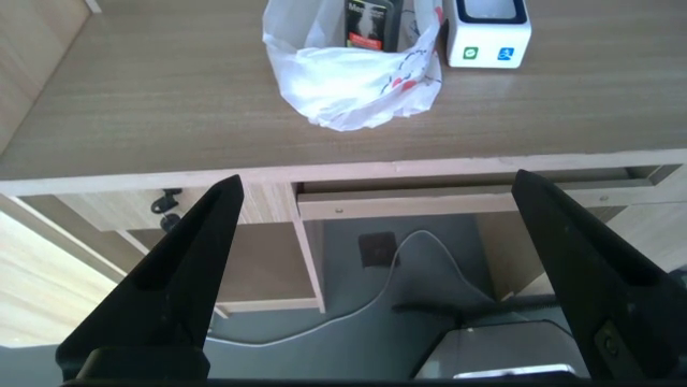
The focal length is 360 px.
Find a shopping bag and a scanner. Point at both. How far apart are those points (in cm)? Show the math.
Shopping bag: pixel (344, 86), depth: about 36.9 cm
Scanner: pixel (488, 32), depth: about 43.4 cm
Gap in the image plane: about 19.8 cm
Depth gap = 43.4 - 36.9 = 6.5 cm
Total distance = sqrt(gap in the image plane^2 + depth gap^2) = sqrt(19.8^2 + 6.5^2) = 20.8 cm
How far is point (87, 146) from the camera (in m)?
0.404
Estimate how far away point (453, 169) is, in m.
0.404
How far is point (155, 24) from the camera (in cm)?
53.8
